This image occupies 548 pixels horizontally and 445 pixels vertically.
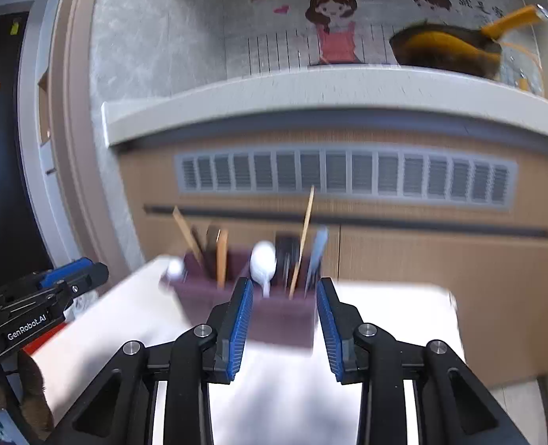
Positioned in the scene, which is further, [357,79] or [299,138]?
[299,138]

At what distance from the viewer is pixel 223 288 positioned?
0.818 ft

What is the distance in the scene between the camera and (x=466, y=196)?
270 mm

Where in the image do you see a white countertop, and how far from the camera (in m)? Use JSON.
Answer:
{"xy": [325, 91], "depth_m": 0.271}

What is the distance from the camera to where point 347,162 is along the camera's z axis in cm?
32.2

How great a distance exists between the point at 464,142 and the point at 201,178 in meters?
0.430

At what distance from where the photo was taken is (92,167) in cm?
41.4

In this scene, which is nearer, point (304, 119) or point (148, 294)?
point (304, 119)

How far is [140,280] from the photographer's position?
1.411ft

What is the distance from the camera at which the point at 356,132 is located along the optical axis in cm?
30.1

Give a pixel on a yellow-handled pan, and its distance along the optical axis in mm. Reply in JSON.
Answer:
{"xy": [447, 45], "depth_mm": 294}

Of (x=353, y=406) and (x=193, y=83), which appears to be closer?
(x=353, y=406)

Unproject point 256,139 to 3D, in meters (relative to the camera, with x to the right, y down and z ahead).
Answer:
(-0.028, -0.126, 0.357)

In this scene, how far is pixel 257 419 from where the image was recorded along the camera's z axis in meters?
0.190

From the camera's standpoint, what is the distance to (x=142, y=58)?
1.571 feet

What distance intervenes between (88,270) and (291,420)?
0.775ft

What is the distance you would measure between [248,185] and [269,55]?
2.316 feet

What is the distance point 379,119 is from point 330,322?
29.0 cm

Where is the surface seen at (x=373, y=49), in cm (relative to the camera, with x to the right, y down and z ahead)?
(34.3, -61.3, 64.4)
